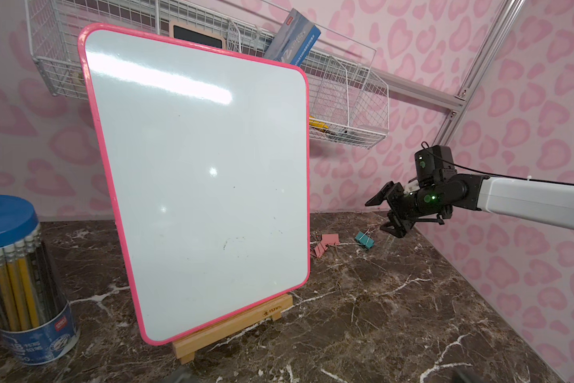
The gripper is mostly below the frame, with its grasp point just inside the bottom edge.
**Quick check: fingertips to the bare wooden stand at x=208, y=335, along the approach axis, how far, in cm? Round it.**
21 cm

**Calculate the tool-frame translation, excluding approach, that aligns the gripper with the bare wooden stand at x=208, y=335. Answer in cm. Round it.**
left 16 cm, down 21 cm

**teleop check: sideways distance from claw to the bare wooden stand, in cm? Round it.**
left 16 cm

